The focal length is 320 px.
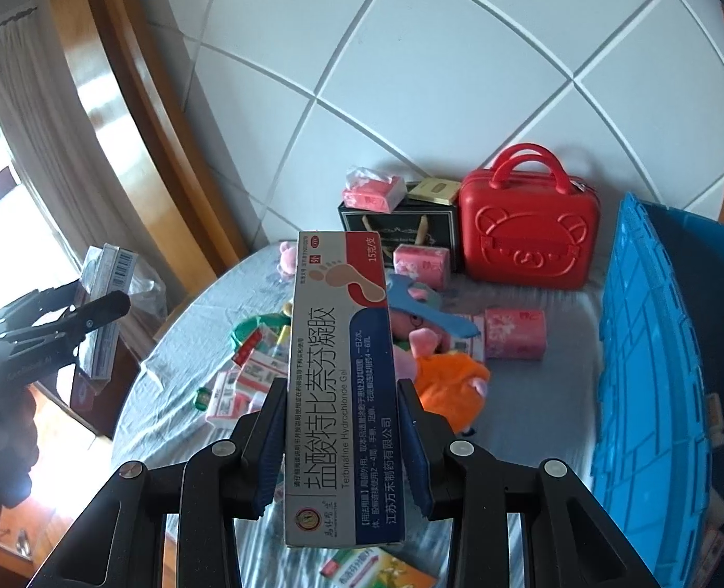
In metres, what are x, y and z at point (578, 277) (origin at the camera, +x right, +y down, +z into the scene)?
(0.463, -0.039, 0.574)

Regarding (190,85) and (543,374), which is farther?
(190,85)

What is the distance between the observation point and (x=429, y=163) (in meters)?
0.72

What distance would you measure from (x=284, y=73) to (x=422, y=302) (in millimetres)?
656

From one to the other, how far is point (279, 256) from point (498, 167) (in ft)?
2.33

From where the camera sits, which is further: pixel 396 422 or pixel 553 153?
pixel 553 153

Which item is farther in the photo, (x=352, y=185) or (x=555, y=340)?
(x=352, y=185)

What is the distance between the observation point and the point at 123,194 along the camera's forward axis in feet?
4.37

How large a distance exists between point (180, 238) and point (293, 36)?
81.3 centimetres

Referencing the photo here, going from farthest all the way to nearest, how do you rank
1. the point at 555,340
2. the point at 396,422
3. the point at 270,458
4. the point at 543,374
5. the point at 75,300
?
the point at 555,340, the point at 543,374, the point at 75,300, the point at 396,422, the point at 270,458

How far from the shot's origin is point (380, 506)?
0.285ft

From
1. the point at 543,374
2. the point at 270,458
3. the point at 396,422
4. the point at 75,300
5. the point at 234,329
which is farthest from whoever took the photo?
the point at 234,329

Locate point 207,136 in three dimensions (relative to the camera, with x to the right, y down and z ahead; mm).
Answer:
(-498, -524, 876)

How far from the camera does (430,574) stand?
1.014 feet

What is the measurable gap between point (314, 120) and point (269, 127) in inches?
5.86

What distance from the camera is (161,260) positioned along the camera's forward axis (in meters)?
1.45

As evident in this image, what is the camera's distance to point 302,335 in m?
0.12

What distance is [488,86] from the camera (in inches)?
21.13

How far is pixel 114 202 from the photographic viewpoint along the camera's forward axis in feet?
4.48

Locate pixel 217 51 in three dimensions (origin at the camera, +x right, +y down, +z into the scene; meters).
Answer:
(-0.389, -0.690, 0.643)

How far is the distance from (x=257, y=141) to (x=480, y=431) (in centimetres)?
92.0

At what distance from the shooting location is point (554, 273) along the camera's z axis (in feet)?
1.94

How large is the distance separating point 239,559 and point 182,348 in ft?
1.95
